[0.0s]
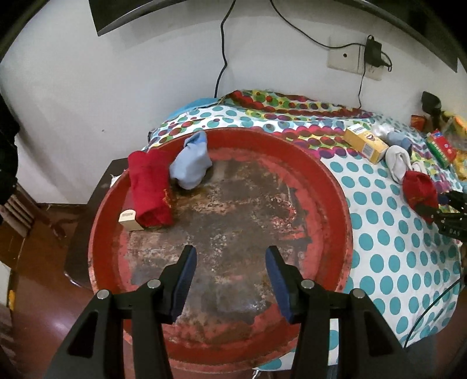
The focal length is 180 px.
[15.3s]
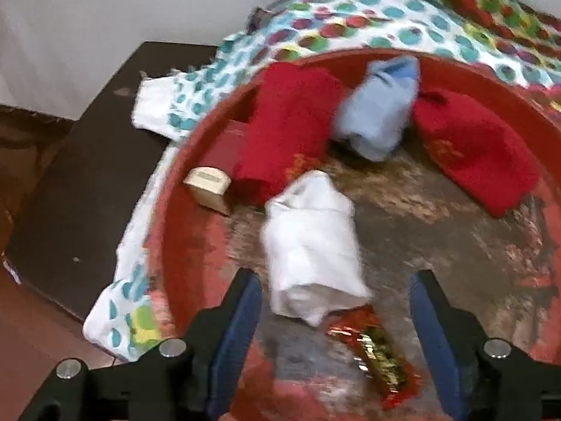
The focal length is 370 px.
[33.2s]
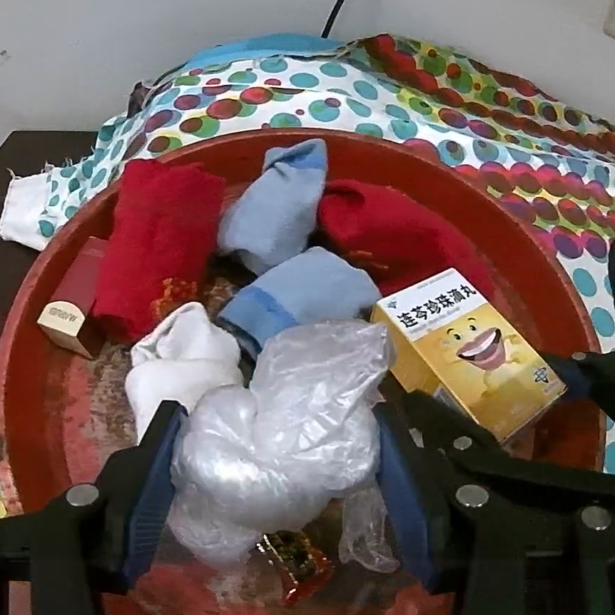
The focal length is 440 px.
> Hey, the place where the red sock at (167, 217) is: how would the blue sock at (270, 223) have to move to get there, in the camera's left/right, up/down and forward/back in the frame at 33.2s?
2.0 inches to the left; 0.0 inches up; 0.8 inches back.
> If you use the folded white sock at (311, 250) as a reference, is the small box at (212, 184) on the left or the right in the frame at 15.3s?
Left.
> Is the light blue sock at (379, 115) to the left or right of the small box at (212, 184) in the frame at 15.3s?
Right.
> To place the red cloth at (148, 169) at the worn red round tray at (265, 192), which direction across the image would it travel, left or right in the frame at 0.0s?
Right.
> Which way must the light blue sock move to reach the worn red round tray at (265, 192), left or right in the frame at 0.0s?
Right.
